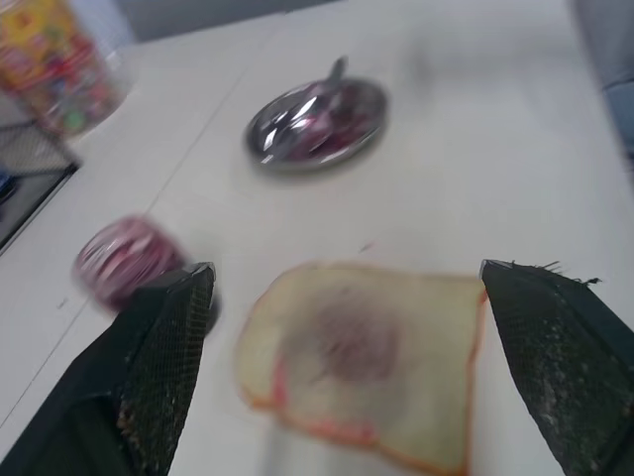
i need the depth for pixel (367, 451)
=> ~0.190 meters.
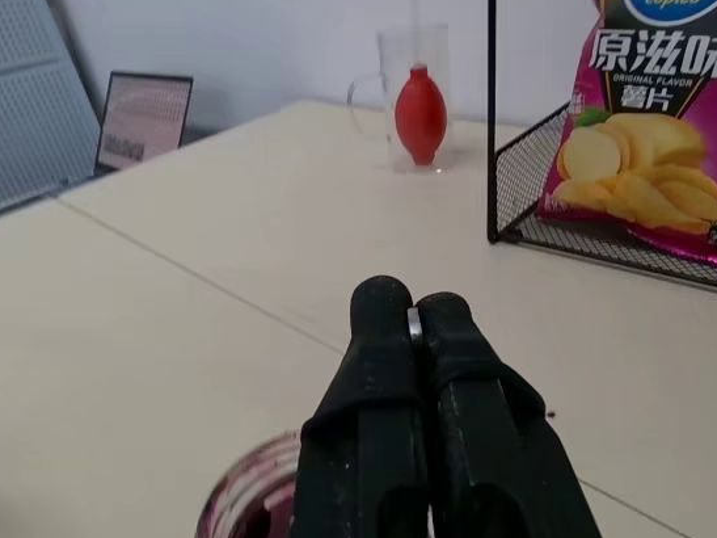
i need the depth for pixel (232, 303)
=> ~0.356 meters.
